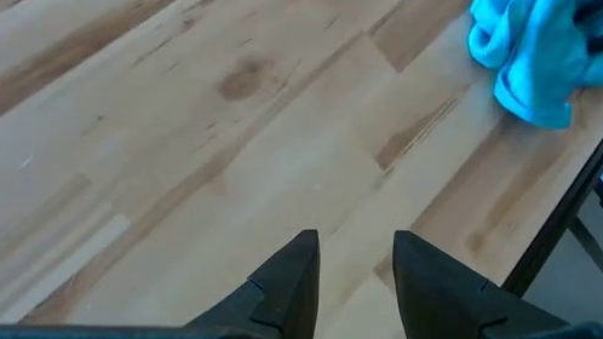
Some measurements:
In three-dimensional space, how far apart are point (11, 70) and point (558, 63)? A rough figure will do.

15 inches

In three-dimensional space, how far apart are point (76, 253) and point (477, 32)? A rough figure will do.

13 inches

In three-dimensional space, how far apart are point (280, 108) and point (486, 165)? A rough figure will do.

7 inches

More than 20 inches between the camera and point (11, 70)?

No

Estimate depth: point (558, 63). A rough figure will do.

13 inches

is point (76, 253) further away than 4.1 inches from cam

Yes

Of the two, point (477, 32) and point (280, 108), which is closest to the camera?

Point (280, 108)

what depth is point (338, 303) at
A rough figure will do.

10 inches

